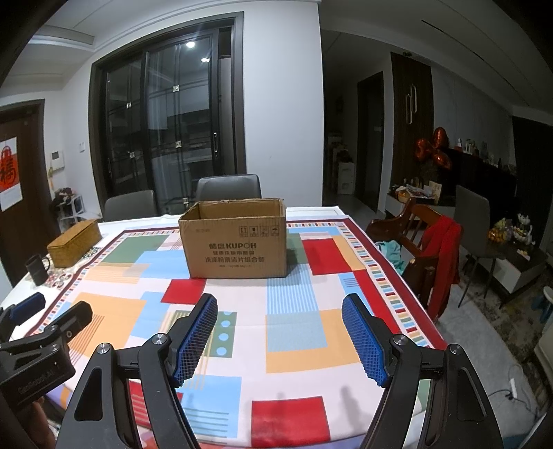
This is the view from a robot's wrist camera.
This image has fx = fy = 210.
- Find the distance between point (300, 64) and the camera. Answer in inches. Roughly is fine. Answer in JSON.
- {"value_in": 47}
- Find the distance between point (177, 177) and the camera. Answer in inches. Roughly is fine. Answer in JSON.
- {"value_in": 66}
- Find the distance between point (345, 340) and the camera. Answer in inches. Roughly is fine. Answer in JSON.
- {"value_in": 13}
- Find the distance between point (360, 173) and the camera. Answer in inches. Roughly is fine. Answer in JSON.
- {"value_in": 133}
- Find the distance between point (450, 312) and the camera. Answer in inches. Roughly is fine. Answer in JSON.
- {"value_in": 44}
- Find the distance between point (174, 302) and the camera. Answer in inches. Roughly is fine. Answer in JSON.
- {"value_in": 16}
